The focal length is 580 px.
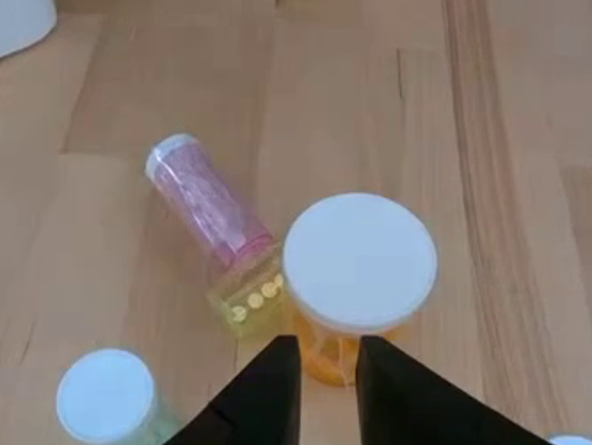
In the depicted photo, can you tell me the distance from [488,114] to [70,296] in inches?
8.47

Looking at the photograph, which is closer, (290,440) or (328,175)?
(290,440)

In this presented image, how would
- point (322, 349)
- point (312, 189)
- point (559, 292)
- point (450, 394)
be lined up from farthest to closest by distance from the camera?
point (312, 189), point (559, 292), point (322, 349), point (450, 394)

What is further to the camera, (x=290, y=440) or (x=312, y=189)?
(x=312, y=189)

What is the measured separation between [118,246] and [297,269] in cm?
11.0

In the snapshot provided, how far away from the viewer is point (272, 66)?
0.31 m

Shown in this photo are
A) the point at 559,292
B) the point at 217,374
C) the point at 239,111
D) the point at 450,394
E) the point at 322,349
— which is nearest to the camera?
the point at 450,394

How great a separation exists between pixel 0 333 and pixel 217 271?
9.0cm

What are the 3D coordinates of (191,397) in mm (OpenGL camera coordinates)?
(-39, -66, -210)

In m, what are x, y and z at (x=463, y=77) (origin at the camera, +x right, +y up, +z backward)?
(0.086, 0.075, -0.308)

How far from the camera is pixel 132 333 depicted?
0.734 feet

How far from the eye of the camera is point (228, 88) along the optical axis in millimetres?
299

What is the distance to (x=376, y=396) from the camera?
0.285 feet

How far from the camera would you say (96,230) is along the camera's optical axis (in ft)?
0.82

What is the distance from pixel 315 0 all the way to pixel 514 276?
0.638 ft

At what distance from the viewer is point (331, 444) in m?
0.20

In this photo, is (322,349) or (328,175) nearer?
(322,349)

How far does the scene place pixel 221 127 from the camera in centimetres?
28.4

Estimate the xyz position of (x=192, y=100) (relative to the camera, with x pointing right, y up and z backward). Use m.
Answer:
(-0.052, 0.061, -0.293)

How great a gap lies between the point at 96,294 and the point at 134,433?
0.10m

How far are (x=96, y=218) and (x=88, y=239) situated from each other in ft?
0.04

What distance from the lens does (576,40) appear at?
1.078 ft

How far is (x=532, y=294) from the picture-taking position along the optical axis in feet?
0.78
